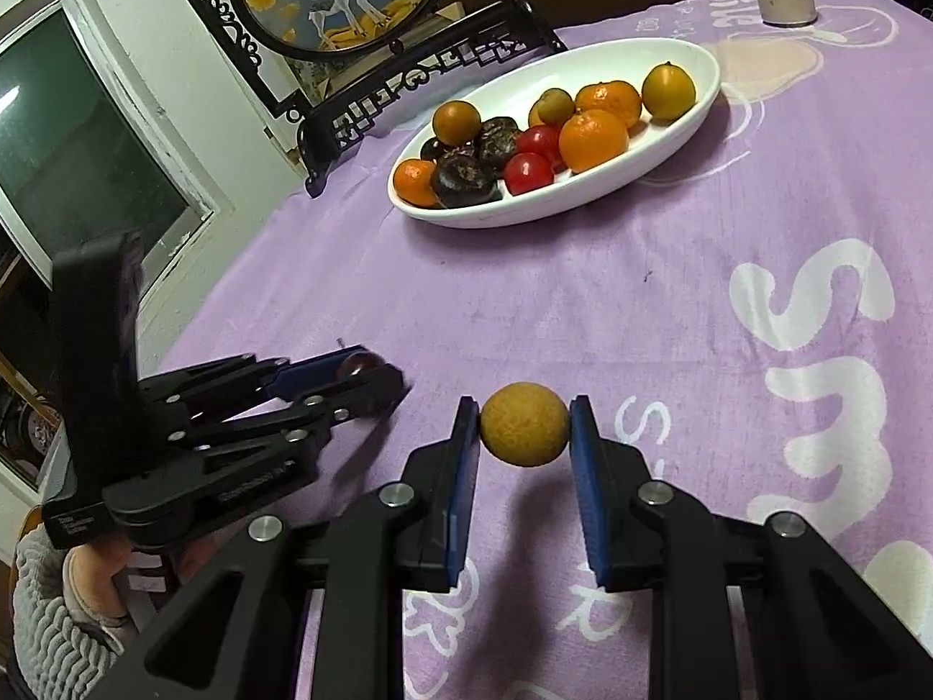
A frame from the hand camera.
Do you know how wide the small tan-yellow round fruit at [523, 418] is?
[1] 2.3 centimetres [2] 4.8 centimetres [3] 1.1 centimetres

[1] 2.3 centimetres

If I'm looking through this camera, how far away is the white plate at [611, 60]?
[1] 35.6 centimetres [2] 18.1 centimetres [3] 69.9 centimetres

[1] 35.6 centimetres

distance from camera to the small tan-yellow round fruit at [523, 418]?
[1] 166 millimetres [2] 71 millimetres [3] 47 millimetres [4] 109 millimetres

[4] 109 millimetres

